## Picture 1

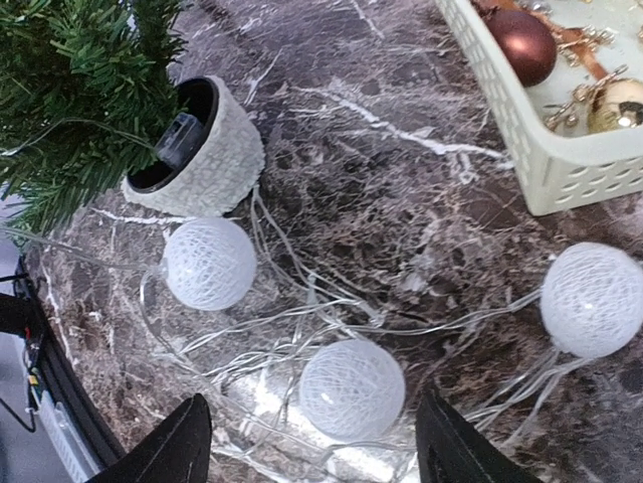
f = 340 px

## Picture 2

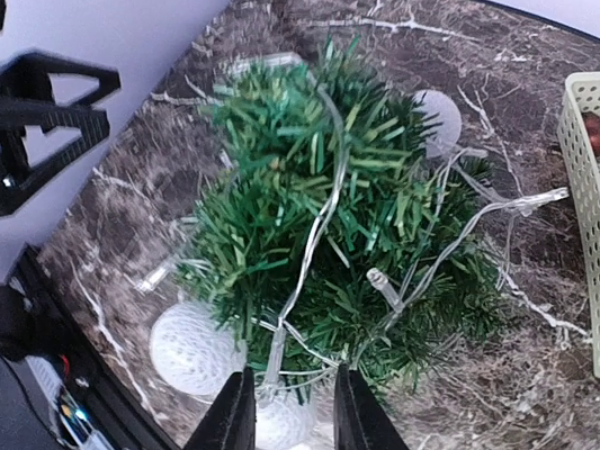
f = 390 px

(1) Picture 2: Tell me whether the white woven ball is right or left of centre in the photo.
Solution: left
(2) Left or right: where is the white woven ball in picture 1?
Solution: right
